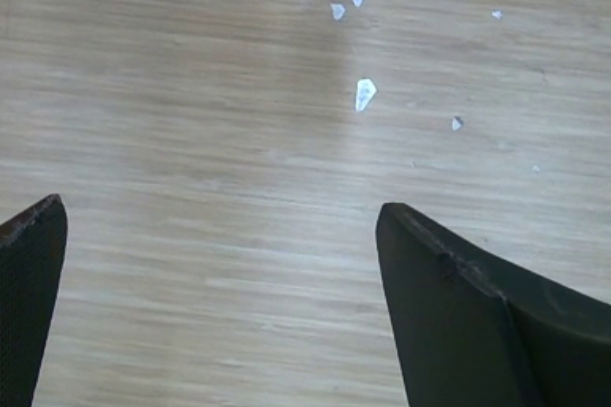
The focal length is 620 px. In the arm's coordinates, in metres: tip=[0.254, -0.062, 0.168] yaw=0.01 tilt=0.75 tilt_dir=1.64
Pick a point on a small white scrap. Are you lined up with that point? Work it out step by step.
Small white scrap: pixel (368, 89)
Spot straight below the gripper: (247, 136)
Offset right in the image: about 0.057 m
Offset up in the image: about 0.023 m
Image right, in the arm's axes = (cos(yaw), sin(yaw)) = (cos(0.01), sin(0.01)) = (1.000, 0.010)
Image up, in the arm's axes = (-sin(yaw), cos(yaw)) = (-0.010, 1.000)
Move = offset right * image right + offset up * image up = 0.057 * (1.000, 0.010) + 0.023 * (-0.010, 1.000) = (0.057, 0.024) m
Goal = tip + move = (0.254, -0.062) + (0.057, 0.024) = (0.311, -0.038) m
Distance to move = sqrt(0.057^2 + 0.024^2) = 0.062 m
Lined up (within 0.02 m)? 0.062 >= 0.02, so no
